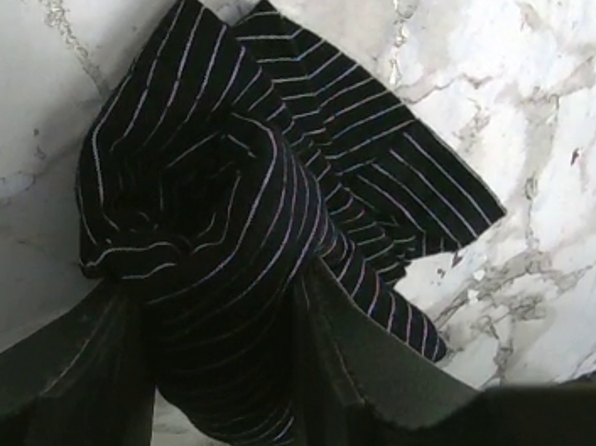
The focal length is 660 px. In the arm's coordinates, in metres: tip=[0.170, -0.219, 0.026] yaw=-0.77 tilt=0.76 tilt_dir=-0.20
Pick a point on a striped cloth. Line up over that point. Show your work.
Striped cloth: pixel (245, 152)
Spot straight below the gripper: (223, 269)
Gap right in the image ≈ 0.003 m
Gap up in the image ≈ 0.030 m
Image right, in the arm's axes = (cos(yaw), sin(yaw)) = (cos(-0.77), sin(-0.77)) = (0.718, -0.696)
Image up, in the arm's axes = (-sin(yaw), cos(yaw)) = (0.696, 0.718)
Move = gap right × image right + gap up × image up = 0.003 × (0.718, -0.696) + 0.030 × (0.696, 0.718) = (0.023, 0.019) m
Goal = tip + move = (0.170, -0.219) + (0.023, 0.019) = (0.193, -0.200) m
Distance to move = √(0.023² + 0.019²) = 0.030 m
Lined up already (within 0.02 m)? 0.030 ≥ 0.02, so no
